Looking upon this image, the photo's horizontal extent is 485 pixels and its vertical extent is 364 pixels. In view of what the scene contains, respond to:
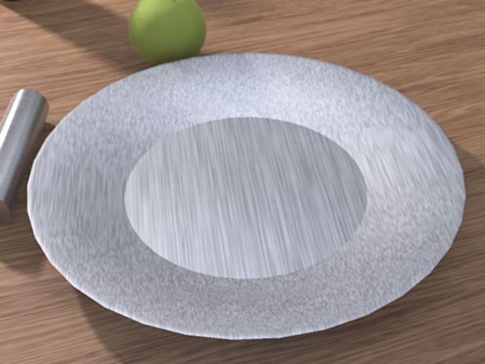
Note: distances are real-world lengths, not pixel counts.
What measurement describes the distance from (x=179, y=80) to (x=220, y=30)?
106 mm

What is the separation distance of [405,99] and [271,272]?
6.78 inches

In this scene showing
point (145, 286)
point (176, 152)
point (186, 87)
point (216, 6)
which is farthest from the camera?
point (216, 6)

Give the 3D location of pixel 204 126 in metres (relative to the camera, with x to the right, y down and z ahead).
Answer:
(-0.026, -0.039, 0.538)

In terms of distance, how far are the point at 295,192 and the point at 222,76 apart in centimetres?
12.5

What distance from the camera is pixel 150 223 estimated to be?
46.5 centimetres

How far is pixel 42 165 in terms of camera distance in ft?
1.575

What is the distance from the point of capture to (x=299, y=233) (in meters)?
0.457

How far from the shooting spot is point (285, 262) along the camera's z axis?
0.439m

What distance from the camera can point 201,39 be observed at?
586mm

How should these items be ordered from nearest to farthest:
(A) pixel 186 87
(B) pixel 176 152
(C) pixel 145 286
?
(C) pixel 145 286 → (B) pixel 176 152 → (A) pixel 186 87

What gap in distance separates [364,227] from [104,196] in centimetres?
16.2

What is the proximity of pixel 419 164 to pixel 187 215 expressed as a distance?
0.494ft

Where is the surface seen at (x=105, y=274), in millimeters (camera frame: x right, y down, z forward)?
(-75, 51, 417)

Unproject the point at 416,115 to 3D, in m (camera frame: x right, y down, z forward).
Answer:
(0.117, -0.045, 0.515)

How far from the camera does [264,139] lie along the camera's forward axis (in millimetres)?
526

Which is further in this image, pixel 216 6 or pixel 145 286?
pixel 216 6

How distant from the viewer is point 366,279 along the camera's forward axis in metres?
0.414

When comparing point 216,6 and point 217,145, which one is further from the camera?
point 216,6

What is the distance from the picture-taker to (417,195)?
1.530 feet

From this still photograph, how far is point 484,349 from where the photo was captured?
39.6 centimetres

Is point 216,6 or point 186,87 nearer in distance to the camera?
point 186,87

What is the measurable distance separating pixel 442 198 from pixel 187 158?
0.549 feet
